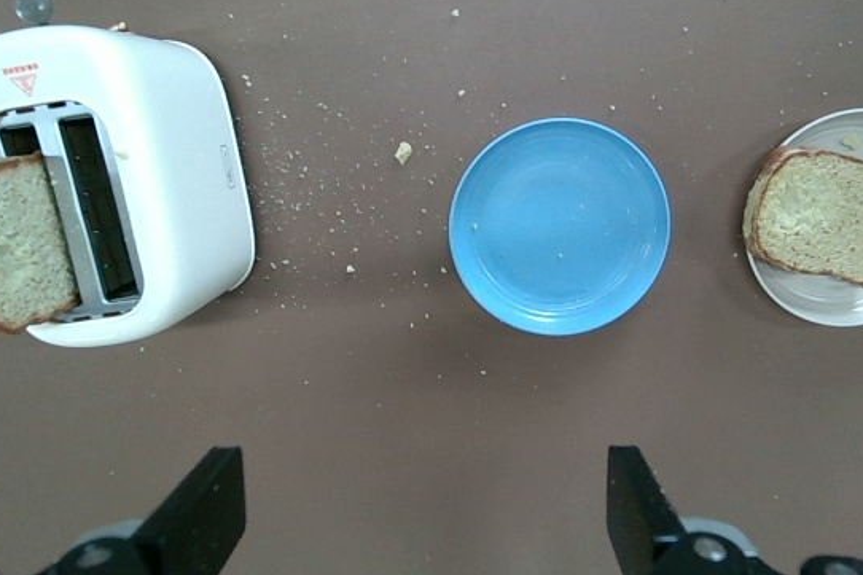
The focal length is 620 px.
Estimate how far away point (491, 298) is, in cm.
56.9
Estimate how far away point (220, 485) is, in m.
0.135
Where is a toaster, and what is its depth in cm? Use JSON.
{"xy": [128, 117], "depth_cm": 40.7}
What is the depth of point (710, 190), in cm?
56.6
